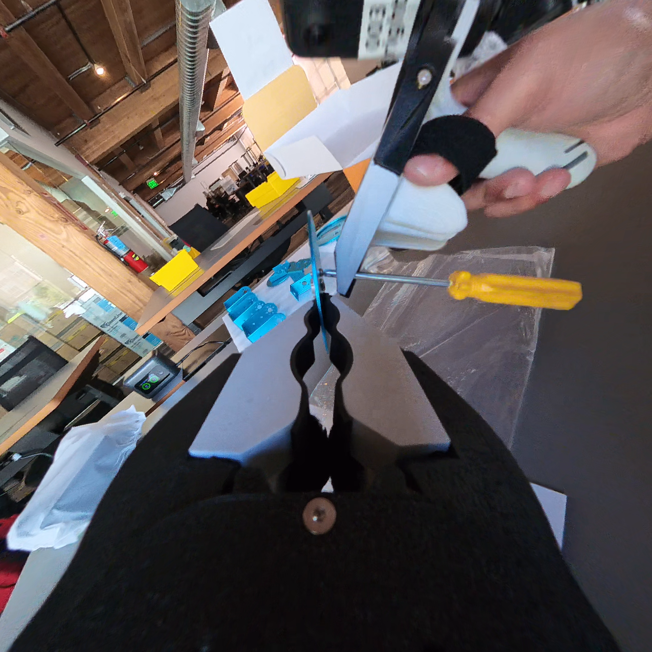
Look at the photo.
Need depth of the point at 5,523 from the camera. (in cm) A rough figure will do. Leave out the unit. 175
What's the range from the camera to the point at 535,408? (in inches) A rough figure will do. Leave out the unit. 7
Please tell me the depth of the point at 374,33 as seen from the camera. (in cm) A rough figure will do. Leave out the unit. 16
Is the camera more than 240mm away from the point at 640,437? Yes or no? No.
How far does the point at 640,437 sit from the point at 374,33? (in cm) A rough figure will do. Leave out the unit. 26
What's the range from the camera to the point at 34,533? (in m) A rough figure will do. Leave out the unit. 0.32
